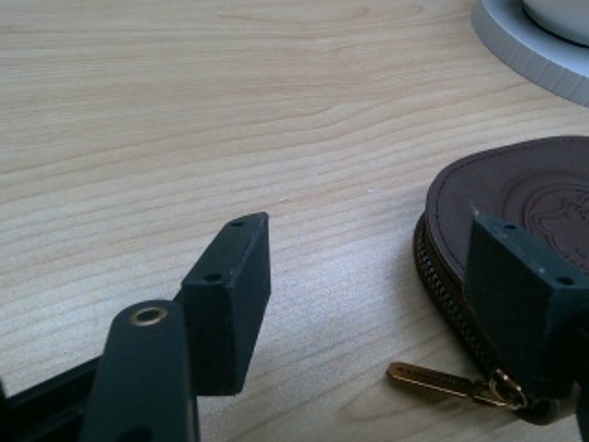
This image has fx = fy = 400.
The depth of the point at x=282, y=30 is 23.5 cm.
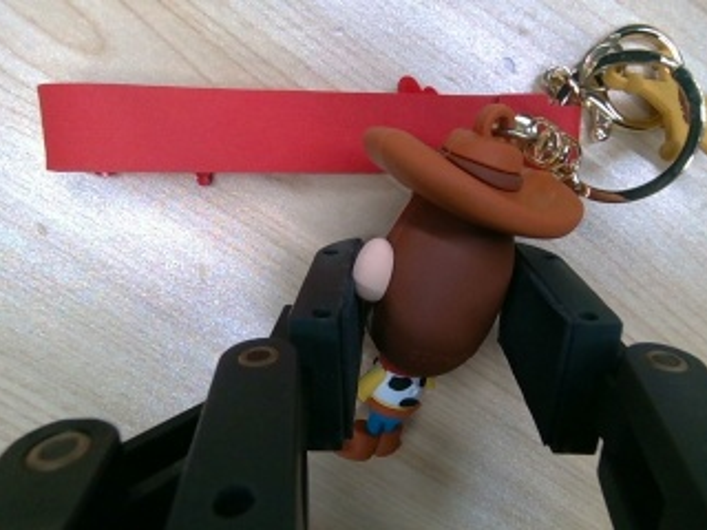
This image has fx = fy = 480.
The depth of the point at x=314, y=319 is 6.8 cm.
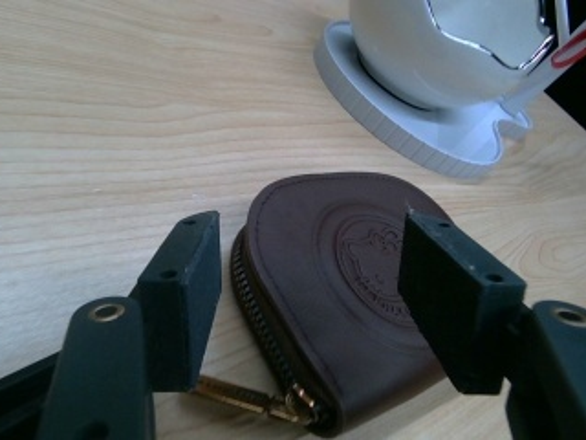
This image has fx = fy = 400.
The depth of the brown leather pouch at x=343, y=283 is 13.4 cm.
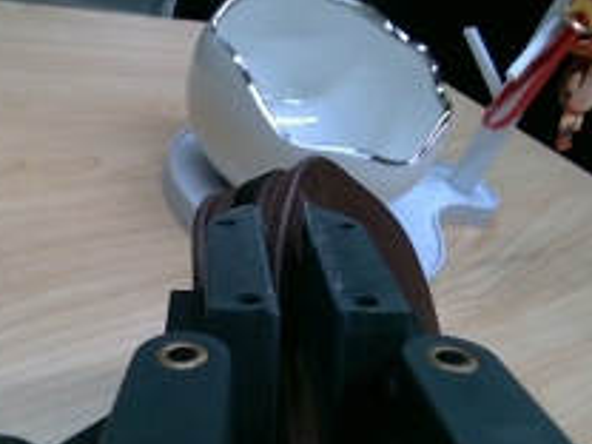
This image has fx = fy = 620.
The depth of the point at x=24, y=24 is 44.7 cm.
